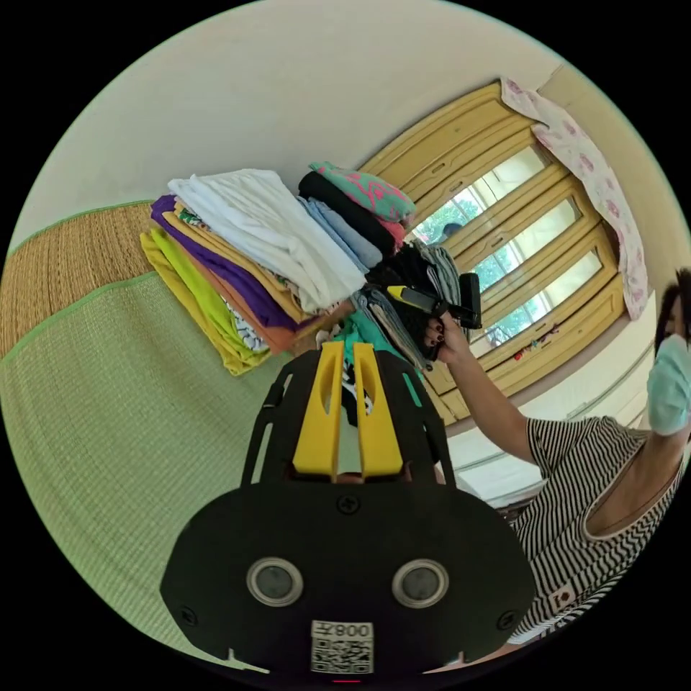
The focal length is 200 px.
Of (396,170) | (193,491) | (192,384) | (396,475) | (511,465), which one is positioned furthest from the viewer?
(511,465)

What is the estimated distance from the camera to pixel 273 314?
12.00 inches

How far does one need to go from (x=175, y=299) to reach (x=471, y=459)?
8.324ft

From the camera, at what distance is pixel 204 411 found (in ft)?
0.901

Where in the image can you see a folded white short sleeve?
(266,231)

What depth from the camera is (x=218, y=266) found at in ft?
0.837

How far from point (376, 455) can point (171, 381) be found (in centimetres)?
35.6

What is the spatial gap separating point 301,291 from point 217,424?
0.255 m

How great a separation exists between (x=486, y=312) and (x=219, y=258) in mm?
1485

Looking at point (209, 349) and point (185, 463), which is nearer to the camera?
point (185, 463)

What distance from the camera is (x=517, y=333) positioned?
46.32 inches

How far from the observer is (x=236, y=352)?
334 millimetres

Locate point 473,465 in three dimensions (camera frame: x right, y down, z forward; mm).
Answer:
(1371, 1264, 1768)

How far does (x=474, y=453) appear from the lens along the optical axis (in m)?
1.701

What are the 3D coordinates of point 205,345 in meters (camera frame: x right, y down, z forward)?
(-0.275, -0.010, 0.330)

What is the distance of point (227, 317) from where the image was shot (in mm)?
343

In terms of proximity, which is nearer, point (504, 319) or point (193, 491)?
point (193, 491)

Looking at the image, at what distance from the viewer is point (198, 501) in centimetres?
18.6

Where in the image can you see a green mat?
(107, 432)
